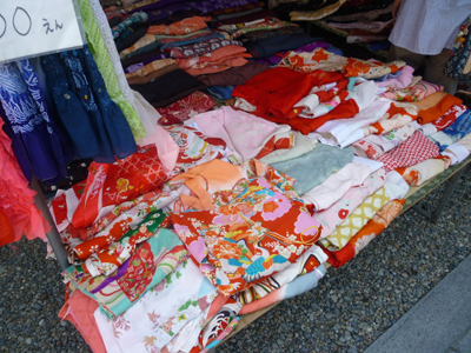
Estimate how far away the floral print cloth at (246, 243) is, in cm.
130.0
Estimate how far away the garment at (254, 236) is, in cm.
130.0
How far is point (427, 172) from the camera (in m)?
1.703
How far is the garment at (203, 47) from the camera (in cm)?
212.9
